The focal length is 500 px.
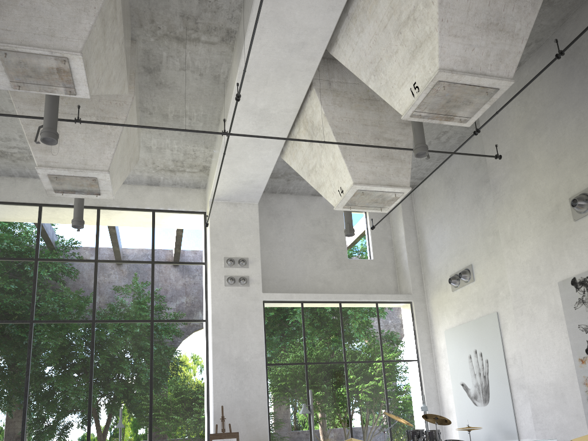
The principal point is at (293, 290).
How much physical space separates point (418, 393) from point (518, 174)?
25.0 m

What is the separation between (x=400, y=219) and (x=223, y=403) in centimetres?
788

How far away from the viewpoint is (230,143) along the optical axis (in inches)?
453

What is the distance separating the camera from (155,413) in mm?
24227

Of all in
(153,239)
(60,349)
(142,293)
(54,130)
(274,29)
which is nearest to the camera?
(54,130)

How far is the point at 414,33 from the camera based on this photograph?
22.8ft

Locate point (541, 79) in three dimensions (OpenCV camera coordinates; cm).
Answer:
(494, -422, 1007)

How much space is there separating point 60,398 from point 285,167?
15782 millimetres

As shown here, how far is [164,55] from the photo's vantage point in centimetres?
973

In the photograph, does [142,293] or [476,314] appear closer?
[476,314]

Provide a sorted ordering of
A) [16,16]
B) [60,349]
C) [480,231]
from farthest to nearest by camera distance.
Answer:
[60,349]
[480,231]
[16,16]

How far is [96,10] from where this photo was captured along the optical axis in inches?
235

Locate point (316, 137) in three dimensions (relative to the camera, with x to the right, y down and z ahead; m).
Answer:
(0.45, -3.13, 10.31)

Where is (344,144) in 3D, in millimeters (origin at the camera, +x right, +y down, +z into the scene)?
(939, -2703, 9321)

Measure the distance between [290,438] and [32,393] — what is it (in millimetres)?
15590

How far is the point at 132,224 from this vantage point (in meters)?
28.6

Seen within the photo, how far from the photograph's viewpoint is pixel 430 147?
13619 millimetres

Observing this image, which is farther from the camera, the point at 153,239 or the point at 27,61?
the point at 153,239

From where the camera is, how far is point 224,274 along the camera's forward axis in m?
13.8

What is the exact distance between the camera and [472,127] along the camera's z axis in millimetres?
12820

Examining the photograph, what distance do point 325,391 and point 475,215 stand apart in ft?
61.5

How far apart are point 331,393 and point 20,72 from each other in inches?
1035

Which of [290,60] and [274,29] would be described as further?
[290,60]
